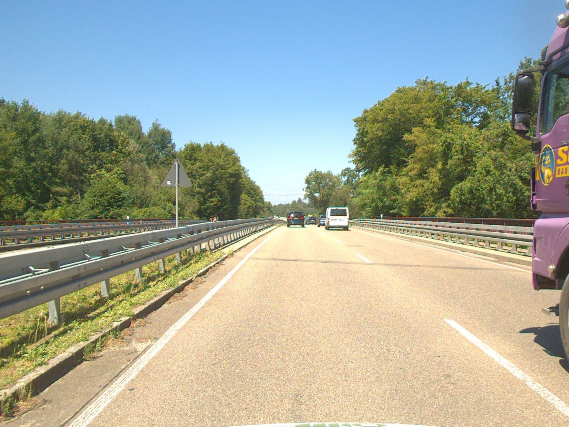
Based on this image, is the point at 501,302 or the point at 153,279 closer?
the point at 501,302

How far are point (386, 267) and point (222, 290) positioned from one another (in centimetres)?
504

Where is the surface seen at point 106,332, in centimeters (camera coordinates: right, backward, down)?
(-198, -651, 126)

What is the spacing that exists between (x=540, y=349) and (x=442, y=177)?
48278mm

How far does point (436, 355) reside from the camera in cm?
583

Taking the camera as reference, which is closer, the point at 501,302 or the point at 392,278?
the point at 501,302

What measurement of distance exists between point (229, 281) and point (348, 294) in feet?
9.50

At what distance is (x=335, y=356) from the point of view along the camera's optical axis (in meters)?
5.83

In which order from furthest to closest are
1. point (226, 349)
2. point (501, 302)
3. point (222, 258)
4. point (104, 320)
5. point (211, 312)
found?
1. point (222, 258)
2. point (501, 302)
3. point (211, 312)
4. point (104, 320)
5. point (226, 349)

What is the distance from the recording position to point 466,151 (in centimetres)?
5145

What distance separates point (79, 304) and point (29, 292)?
2.23m

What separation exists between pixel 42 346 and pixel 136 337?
1399 mm

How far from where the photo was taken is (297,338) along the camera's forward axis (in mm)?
6610

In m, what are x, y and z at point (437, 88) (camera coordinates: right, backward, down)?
(17.00, -63.08, -13.29)

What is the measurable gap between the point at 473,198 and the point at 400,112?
477 inches

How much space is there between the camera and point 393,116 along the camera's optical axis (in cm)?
6245

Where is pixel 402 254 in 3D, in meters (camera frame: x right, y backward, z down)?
(3.66, -17.73, 1.23)

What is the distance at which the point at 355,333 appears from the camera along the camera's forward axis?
22.3ft

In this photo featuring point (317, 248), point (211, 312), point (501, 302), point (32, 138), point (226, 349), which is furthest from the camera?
point (32, 138)

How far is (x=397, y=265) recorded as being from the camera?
570 inches

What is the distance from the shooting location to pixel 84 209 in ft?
243

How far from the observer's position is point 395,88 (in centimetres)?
6838

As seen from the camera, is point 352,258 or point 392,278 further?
point 352,258
